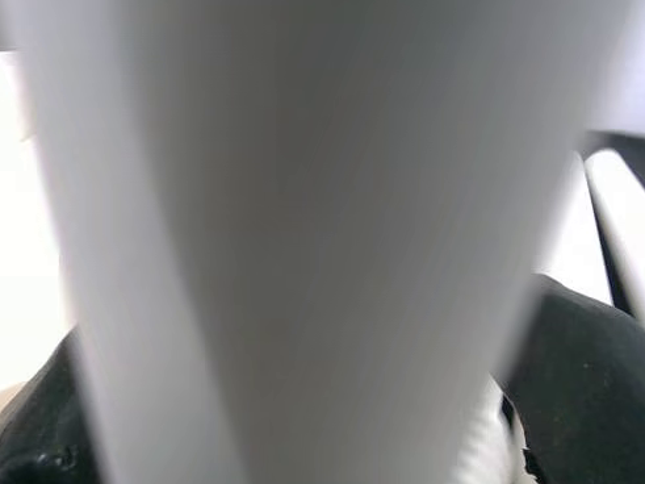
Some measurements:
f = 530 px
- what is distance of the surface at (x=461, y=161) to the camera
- 7.8 cm
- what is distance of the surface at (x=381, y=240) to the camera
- 6.4 cm
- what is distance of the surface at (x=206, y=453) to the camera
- 6.5 cm
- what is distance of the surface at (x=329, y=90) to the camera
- 6.5 cm
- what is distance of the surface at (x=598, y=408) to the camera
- 7.1 cm
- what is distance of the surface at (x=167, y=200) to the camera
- 8.4 cm
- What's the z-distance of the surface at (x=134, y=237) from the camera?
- 8.9 cm
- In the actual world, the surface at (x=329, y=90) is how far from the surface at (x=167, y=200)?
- 3.4 cm
